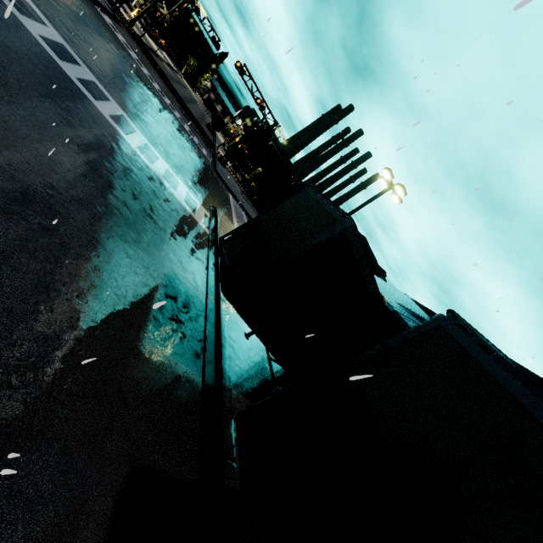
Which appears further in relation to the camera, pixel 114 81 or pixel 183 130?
pixel 183 130

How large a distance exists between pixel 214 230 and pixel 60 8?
12.7 m

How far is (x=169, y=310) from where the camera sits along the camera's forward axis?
264 inches

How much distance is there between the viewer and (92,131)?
862 centimetres

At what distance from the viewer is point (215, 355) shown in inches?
284

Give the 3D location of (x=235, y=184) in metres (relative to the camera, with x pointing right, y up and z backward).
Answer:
(-4.82, 11.62, -36.28)

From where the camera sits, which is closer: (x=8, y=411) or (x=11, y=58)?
(x=8, y=411)

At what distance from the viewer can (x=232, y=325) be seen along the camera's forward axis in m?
8.90

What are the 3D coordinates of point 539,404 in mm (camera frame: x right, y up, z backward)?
(2132, -1057, -2162)

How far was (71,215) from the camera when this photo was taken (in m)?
5.56

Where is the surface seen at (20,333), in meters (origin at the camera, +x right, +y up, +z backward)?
(-3.23, -0.79, -3.50)

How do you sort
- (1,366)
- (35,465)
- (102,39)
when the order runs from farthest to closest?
(102,39) > (1,366) > (35,465)

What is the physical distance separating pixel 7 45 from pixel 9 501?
10.3 metres

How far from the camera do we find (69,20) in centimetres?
1330

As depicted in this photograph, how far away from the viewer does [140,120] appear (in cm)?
1417

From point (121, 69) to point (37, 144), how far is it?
15564 mm

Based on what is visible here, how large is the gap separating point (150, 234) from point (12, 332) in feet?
16.5

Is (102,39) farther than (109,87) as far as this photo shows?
Yes

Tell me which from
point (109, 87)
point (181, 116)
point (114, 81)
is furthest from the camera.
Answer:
point (181, 116)

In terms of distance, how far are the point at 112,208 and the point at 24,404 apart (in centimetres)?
524

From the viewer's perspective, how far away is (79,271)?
4.92 m

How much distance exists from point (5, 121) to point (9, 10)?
4.08 m

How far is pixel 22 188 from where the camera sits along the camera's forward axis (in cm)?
485
